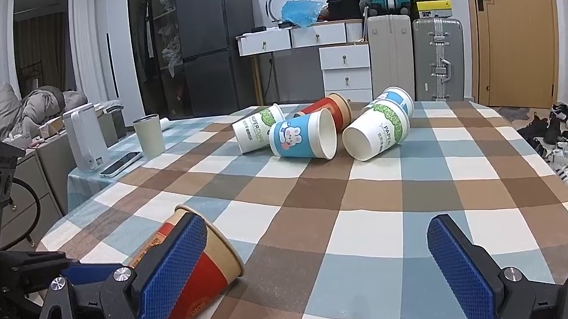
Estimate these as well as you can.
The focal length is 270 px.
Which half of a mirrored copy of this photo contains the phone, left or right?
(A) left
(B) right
B
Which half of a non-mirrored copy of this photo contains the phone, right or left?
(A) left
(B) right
A
